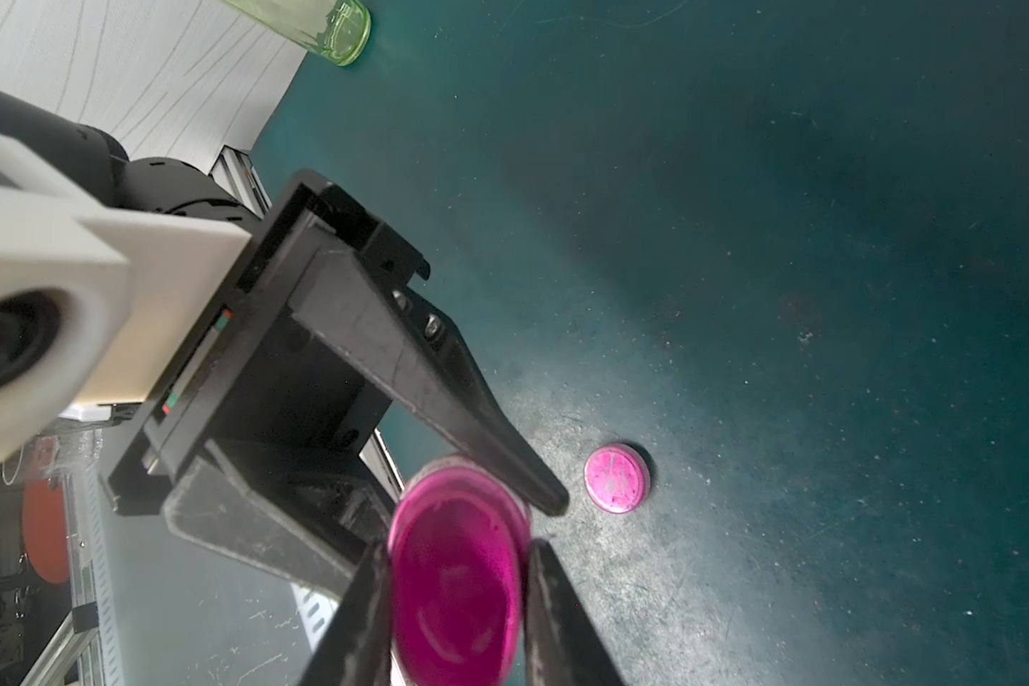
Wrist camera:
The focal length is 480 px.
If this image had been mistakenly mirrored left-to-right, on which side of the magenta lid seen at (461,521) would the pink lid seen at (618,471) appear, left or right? left
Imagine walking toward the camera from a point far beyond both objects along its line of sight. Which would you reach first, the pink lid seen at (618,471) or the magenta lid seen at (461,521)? the pink lid
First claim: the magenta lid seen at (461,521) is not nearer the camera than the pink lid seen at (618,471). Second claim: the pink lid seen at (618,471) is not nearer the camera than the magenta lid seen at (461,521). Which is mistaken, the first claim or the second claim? the first claim
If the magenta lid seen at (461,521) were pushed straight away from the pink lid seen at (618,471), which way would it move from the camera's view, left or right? left
